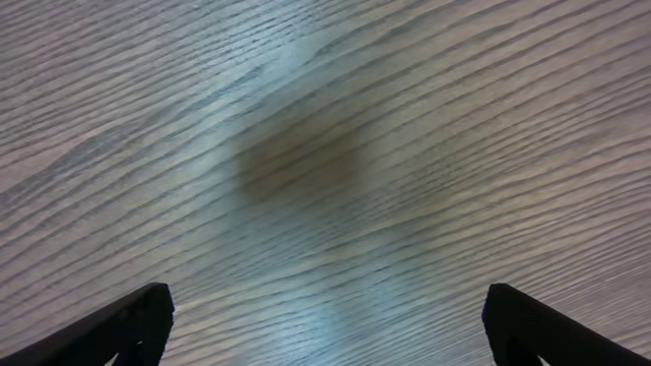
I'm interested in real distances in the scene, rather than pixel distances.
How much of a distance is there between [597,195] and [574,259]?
0.049 m

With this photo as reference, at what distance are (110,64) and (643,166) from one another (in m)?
0.345

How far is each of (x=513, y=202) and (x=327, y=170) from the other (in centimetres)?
12.9

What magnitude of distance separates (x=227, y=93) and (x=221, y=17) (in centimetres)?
4.0

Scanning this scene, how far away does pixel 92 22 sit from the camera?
0.581 ft

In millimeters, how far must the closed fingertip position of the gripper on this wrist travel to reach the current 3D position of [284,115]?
128

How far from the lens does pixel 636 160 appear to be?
223 millimetres

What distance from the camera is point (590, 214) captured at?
0.753 ft

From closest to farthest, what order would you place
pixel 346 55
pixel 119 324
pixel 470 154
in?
pixel 119 324
pixel 346 55
pixel 470 154

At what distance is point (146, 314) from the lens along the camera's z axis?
0.274 feet

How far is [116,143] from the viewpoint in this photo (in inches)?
7.59

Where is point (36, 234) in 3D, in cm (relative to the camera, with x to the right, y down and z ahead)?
(-17.7, 3.2, 20.1)

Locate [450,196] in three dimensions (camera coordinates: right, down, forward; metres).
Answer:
(0.084, 0.010, 0.217)

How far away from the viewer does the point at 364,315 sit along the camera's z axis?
9.20 inches

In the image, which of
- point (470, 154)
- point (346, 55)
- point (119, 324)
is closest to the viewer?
point (119, 324)

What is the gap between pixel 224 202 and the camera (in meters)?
0.206

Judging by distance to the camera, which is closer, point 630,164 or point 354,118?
point 354,118

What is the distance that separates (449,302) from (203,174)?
0.191 metres

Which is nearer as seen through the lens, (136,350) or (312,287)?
(136,350)

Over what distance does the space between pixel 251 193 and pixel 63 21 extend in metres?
0.137

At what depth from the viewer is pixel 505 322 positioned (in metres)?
0.084

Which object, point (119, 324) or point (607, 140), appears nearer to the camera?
point (119, 324)

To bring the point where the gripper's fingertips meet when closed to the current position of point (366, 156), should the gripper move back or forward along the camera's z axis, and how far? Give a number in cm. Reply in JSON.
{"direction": "forward", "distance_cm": 11.2}

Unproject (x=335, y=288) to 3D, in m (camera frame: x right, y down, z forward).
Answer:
(0.009, 0.073, 0.227)

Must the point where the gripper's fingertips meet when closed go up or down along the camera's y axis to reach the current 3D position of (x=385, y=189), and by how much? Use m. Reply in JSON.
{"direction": "up", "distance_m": 0.030}

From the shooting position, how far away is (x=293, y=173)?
205mm

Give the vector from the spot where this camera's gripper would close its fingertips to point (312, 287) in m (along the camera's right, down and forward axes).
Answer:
(-0.007, 0.037, 0.130)
